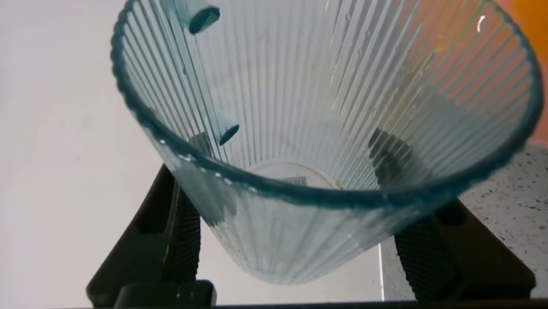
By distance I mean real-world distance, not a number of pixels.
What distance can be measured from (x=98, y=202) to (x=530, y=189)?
18.19 inches

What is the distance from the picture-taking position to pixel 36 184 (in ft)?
1.245

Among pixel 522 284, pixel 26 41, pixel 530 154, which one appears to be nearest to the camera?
pixel 522 284

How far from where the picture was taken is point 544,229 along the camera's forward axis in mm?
177

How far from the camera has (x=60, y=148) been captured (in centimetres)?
37.7

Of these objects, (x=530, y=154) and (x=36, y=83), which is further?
(x=36, y=83)

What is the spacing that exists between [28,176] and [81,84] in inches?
5.81

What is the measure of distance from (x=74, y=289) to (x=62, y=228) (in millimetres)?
92

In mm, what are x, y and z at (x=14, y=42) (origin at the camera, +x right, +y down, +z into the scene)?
(-337, -147, 365)

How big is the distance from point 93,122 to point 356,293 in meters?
0.463

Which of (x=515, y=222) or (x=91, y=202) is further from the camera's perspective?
(x=91, y=202)

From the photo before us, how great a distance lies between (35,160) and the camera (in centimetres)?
37.7

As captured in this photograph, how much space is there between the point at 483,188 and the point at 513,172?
0.100 ft

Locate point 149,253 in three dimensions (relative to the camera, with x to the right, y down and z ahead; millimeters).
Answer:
(-29, 24, 67)

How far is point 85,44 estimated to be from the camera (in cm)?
36.5

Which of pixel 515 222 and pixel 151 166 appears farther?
pixel 151 166

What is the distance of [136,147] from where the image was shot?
1.220ft

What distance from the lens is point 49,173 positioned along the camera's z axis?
14.95 inches

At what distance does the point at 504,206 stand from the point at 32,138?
0.528 meters

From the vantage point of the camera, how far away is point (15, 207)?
37.8cm

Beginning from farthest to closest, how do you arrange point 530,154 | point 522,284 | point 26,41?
point 26,41 → point 530,154 → point 522,284

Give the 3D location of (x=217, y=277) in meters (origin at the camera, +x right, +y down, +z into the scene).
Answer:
(-0.073, 0.178, 0.396)

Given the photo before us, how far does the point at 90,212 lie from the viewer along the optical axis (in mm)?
388
